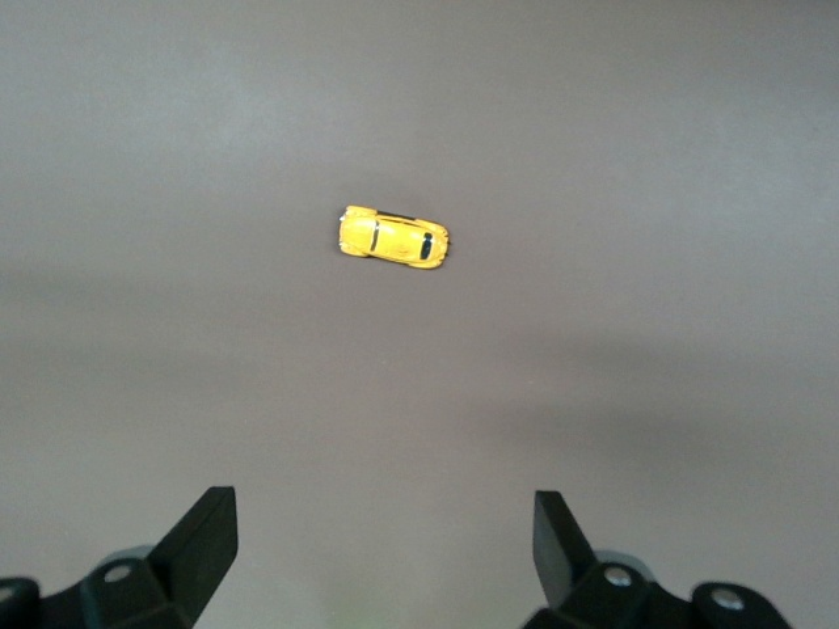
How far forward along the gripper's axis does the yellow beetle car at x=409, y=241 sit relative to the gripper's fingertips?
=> 330 mm
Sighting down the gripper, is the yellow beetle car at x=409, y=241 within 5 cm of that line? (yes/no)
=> no
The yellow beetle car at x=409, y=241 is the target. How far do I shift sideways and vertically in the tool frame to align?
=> right 1 mm, then up 93 mm
